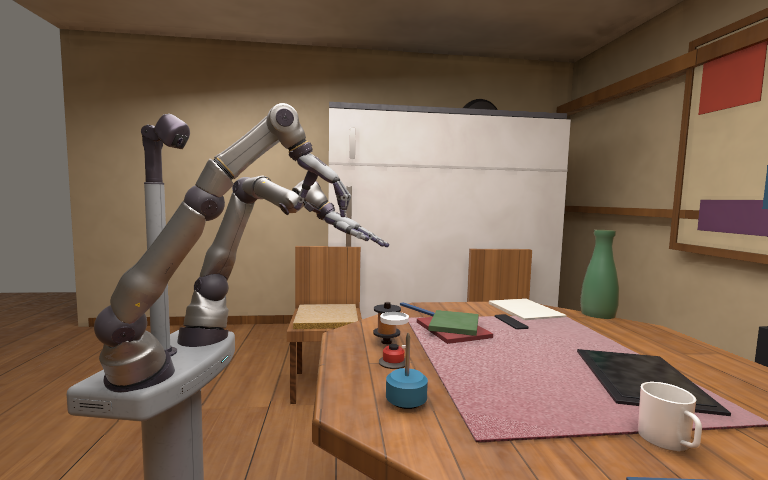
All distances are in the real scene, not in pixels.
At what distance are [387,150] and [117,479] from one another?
7.943 ft

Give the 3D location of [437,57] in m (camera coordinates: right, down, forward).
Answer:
(0.542, -1.848, 3.966)

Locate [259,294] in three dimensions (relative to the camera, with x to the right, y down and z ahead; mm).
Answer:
(-1275, 558, 4013)

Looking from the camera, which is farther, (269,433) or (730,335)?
(730,335)

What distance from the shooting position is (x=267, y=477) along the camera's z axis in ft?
6.036

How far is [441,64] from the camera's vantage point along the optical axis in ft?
13.052

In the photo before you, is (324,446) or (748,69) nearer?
(324,446)

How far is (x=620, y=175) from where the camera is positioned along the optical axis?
3.440 m

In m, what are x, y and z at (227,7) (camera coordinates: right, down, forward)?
(-1.230, -1.827, 3.078)

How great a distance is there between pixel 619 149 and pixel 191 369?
12.146ft

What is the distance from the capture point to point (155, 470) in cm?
117.8

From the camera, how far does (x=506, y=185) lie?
9.922ft

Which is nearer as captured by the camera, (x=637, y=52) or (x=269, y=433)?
(x=269, y=433)

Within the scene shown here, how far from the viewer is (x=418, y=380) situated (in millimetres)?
991

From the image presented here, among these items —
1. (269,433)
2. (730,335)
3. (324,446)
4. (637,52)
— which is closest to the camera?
(324,446)

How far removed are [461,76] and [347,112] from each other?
1760mm

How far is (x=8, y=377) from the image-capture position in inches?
109.05

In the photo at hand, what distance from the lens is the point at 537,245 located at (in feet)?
10.193

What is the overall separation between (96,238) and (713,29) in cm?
527.6

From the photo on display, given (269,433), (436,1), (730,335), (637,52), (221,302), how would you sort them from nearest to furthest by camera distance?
(221,302) → (269,433) → (730,335) → (436,1) → (637,52)

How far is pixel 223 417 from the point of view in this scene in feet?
7.638

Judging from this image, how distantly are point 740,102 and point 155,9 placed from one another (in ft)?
13.583

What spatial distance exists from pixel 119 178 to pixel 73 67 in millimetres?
1057
